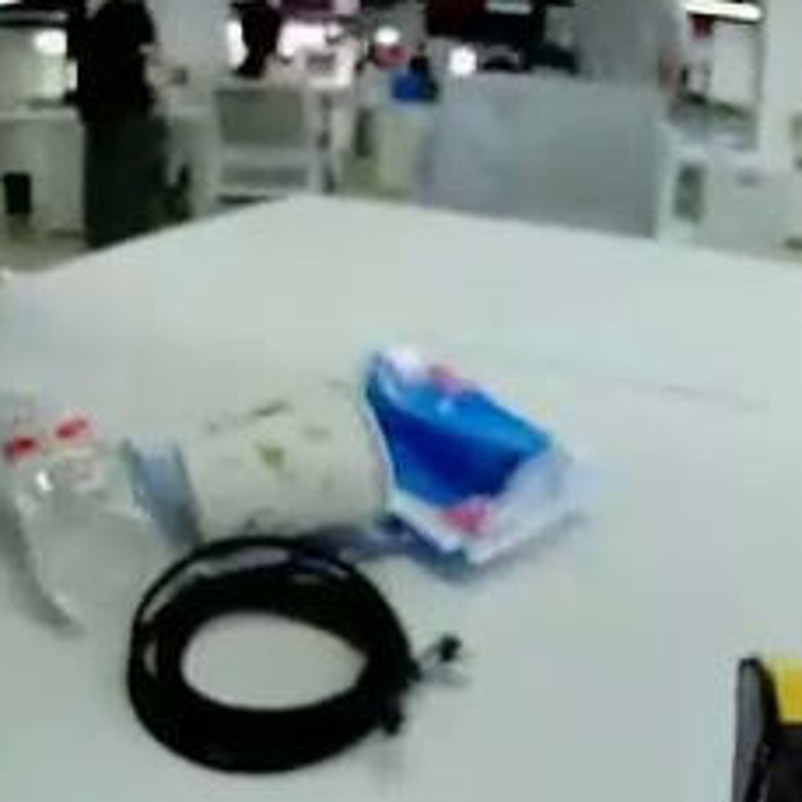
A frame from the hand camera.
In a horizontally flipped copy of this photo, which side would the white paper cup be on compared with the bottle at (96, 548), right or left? Left.
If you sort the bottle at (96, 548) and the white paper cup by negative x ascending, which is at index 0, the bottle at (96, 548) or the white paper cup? The white paper cup.
